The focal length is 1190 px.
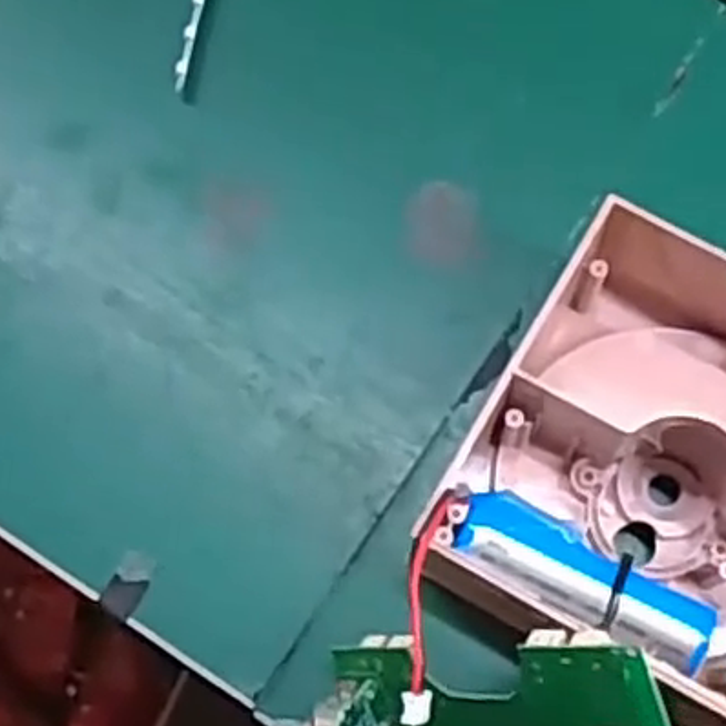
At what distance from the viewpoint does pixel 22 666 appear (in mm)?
959

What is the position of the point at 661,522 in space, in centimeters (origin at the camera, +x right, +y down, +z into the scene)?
(7.9, 4.2, 31.3)

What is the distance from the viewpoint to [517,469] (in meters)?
0.319

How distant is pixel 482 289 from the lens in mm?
345

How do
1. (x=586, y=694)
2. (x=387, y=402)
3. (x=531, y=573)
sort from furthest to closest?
(x=387, y=402)
(x=531, y=573)
(x=586, y=694)

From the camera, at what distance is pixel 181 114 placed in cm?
36.2

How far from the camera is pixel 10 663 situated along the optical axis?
0.955 metres

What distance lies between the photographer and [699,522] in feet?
1.021

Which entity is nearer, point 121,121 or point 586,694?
point 586,694

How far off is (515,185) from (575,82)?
3.7 centimetres

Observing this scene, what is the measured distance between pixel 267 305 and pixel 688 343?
0.119 meters

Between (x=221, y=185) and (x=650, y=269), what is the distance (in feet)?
0.414

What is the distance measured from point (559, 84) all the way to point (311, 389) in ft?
0.388

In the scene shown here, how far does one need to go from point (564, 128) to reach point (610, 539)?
12.4 cm

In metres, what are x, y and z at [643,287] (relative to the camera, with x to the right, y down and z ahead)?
(0.078, -0.021, 0.333)

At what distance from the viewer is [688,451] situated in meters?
0.315

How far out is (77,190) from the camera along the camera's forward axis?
354mm

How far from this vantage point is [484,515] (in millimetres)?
296

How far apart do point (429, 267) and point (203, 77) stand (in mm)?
89

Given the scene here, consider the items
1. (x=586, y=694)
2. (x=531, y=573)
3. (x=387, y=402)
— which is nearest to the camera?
(x=586, y=694)

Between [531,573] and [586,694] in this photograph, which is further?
[531,573]

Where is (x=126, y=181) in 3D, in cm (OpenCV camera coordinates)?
(-6.9, -5.3, 35.5)
